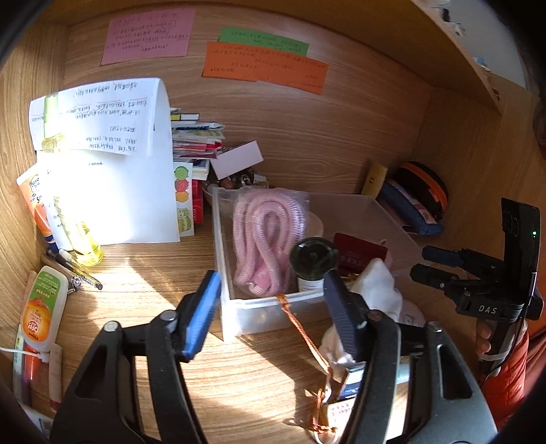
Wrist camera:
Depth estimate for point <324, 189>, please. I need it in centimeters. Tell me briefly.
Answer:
Relative to the camera, point <324, 189> sits at a depth of 46.2 centimeters.
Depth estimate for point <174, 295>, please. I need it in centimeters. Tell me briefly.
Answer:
Relative to the camera, point <174, 295> sits at a depth of 20.8 centimeters.
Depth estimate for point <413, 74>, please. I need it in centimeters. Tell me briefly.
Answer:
Relative to the camera, point <413, 74> sits at a depth of 31.5 centimeters.
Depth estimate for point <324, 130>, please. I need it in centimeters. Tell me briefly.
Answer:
Relative to the camera, point <324, 130> sits at a depth of 37.5 centimeters.
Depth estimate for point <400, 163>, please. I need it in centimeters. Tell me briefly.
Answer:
Relative to the camera, point <400, 163> sits at a depth of 47.8 centimeters.
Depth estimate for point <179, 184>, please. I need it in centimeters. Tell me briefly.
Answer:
Relative to the camera, point <179, 184> sits at a depth of 24.4 centimeters.
